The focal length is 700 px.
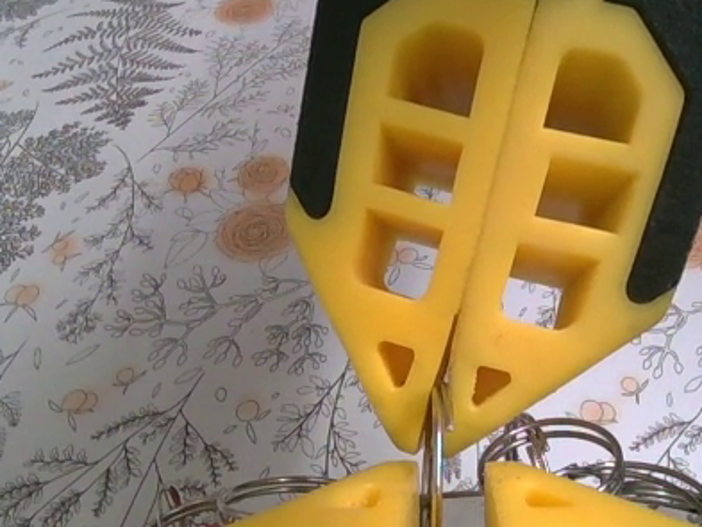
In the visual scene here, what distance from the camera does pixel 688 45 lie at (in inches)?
2.98

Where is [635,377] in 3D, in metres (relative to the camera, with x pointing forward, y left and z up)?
(0.267, -0.113, -0.046)

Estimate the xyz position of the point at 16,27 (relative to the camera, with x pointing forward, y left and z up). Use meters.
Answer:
(0.495, 0.225, 0.160)

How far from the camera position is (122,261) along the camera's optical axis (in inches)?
13.32

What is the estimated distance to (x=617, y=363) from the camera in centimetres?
27.2

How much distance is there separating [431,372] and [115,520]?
202 millimetres

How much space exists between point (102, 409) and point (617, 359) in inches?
8.06

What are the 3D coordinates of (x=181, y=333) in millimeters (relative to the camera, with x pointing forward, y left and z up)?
(307, 71, -29)

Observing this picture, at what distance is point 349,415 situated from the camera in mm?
272

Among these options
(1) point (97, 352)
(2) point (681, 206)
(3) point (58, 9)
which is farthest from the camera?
(3) point (58, 9)

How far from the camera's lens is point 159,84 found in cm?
43.5

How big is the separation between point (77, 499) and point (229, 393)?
0.063 m

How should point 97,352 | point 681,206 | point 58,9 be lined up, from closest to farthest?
point 681,206 < point 97,352 < point 58,9

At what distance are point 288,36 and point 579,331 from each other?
0.411 metres

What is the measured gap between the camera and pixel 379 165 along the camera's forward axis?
0.092 meters

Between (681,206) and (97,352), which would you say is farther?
(97,352)

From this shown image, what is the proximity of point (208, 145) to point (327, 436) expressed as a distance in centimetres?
19.2

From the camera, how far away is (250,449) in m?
0.268

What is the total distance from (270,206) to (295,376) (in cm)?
10.1

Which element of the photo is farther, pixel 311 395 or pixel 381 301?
pixel 311 395

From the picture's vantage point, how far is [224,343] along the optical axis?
30.1 cm

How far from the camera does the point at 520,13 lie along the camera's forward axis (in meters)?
0.081

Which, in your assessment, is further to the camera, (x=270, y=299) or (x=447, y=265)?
(x=270, y=299)
